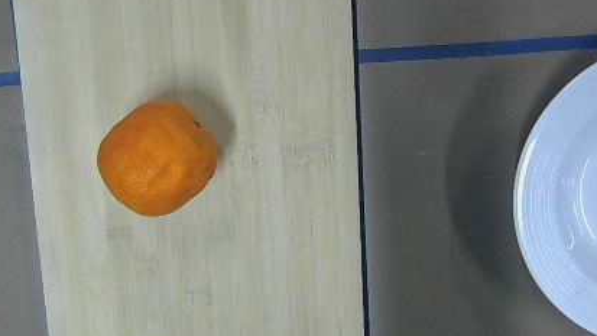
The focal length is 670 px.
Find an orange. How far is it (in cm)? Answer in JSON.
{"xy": [159, 158], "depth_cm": 41.7}
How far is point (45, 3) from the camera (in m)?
0.470
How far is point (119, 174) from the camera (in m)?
0.418
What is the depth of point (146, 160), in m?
0.416
